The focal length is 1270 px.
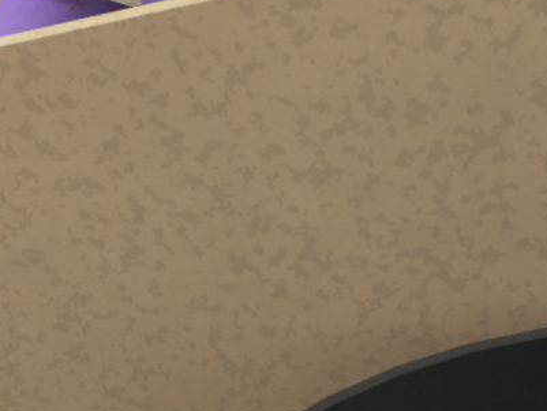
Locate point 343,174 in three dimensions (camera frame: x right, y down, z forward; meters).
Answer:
(0.014, -0.006, 0.253)

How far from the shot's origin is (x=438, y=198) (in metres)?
0.25

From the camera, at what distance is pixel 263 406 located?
28.5cm

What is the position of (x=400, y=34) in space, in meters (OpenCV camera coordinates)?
(0.023, -0.031, 0.237)

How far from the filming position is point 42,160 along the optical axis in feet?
0.85

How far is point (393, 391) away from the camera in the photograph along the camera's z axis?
0.822ft

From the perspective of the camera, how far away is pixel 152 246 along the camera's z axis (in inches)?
10.48

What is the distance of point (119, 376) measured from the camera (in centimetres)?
28.5

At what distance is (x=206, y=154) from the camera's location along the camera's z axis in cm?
25.4

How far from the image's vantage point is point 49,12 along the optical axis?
46.4 cm

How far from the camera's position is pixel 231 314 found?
10.76 inches
